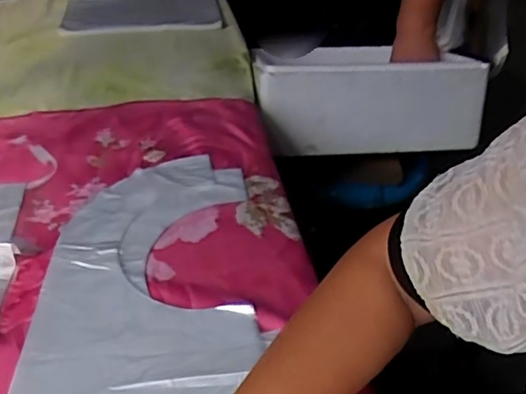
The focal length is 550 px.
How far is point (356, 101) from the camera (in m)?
0.826
